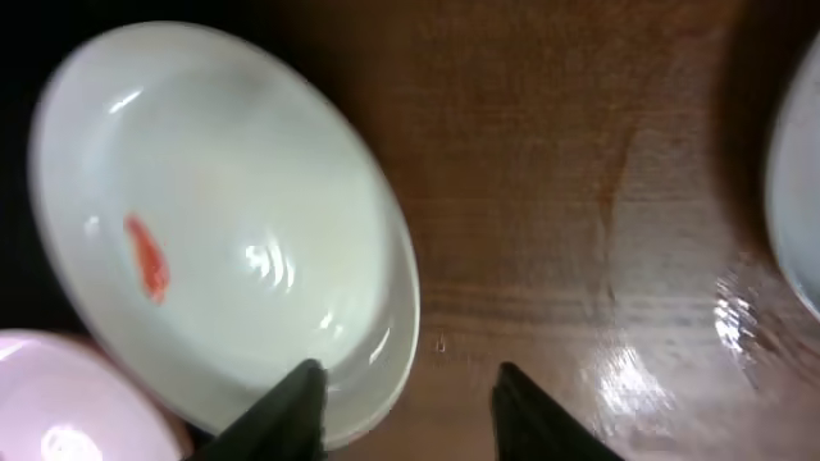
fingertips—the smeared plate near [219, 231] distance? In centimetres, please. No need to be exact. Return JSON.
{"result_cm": 14}
